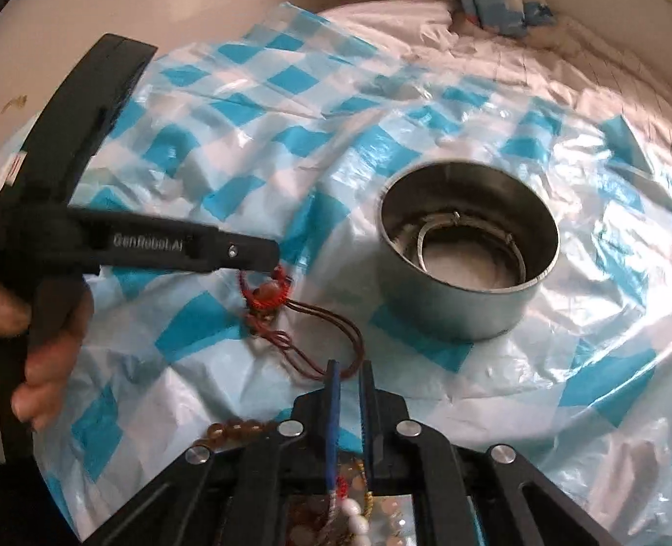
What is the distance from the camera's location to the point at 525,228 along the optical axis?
148 mm

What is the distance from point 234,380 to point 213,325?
0.152ft

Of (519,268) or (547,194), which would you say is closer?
(519,268)

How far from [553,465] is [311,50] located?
0.591m

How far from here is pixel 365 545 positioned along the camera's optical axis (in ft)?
0.270

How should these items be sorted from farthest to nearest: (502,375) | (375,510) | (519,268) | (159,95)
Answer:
(159,95), (519,268), (502,375), (375,510)

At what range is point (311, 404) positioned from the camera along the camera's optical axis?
0.086m

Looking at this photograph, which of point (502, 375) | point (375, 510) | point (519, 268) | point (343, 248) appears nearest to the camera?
point (375, 510)

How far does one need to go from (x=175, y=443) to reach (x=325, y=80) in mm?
458

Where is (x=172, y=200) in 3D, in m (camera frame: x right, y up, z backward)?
(-0.163, 0.075, -0.264)

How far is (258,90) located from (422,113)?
0.216 meters

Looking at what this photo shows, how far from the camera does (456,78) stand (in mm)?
376

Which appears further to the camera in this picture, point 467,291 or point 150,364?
point 150,364

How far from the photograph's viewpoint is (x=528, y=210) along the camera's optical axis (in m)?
0.145

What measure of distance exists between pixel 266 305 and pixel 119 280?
160 millimetres

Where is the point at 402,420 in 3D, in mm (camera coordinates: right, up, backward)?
(18, -41, -76)

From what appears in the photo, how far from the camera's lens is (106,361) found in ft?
0.540

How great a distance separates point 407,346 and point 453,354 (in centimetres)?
2.5

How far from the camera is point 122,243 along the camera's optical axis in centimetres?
7.8

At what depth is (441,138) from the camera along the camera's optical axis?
271 mm

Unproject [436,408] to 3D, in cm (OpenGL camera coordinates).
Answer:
(4.7, -6.3, -12.6)

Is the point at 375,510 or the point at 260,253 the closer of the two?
the point at 375,510

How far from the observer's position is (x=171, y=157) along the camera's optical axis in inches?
10.41
